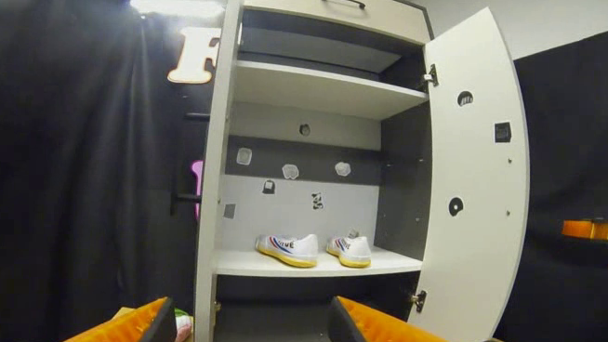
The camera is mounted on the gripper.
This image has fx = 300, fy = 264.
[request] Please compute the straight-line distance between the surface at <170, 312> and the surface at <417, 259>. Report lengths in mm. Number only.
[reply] 617
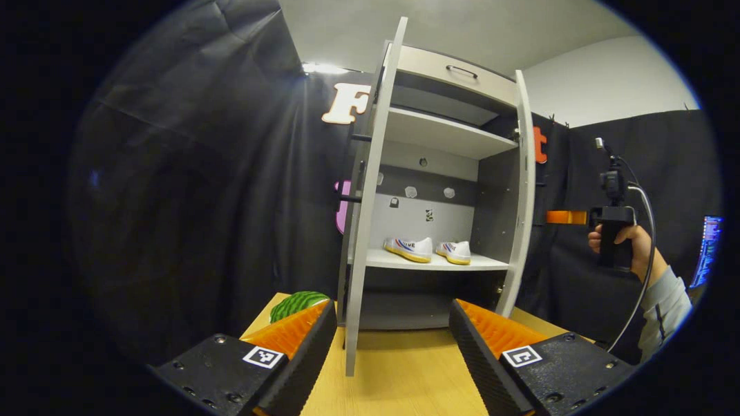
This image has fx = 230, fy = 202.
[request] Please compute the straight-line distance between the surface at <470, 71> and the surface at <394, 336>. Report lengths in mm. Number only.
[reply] 1016
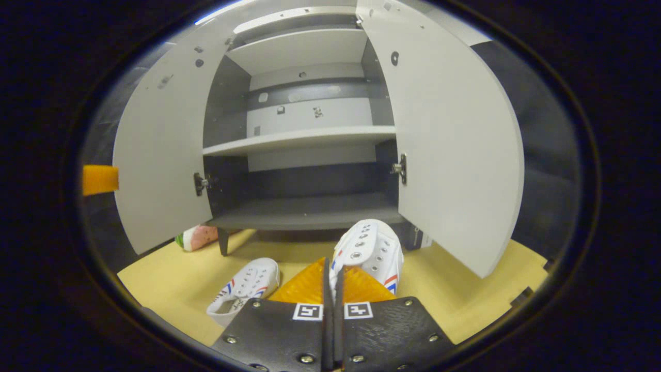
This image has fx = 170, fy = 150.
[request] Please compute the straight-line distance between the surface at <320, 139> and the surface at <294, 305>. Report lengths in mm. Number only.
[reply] 272
